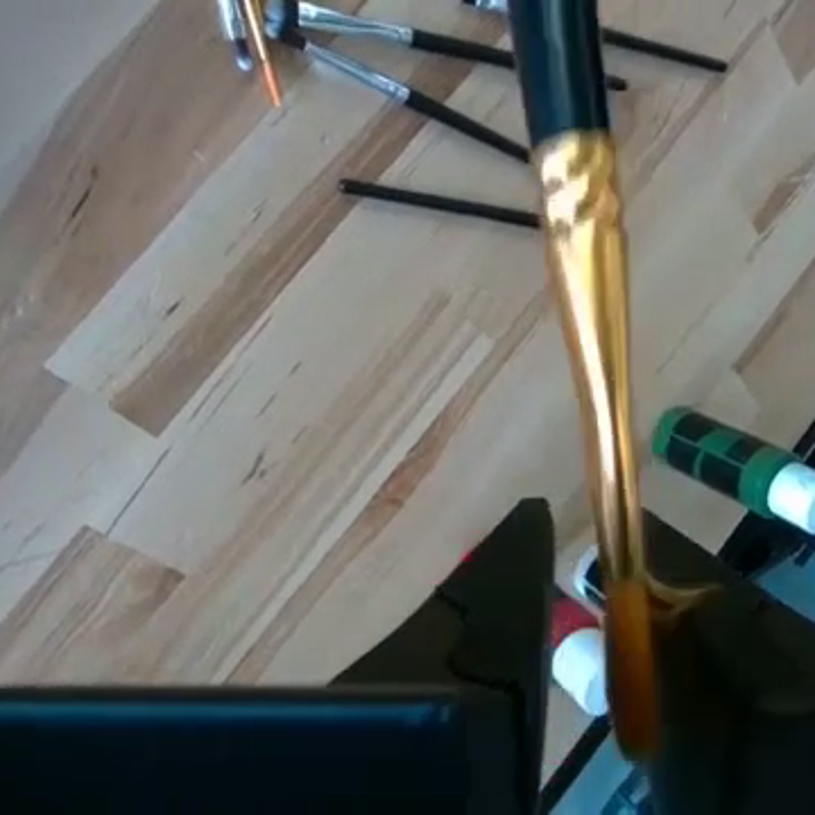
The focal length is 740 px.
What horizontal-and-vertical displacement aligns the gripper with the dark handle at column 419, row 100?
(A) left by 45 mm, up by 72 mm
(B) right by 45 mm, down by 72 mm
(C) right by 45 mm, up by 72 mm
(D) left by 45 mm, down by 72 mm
A

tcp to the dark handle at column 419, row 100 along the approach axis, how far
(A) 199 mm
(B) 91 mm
A

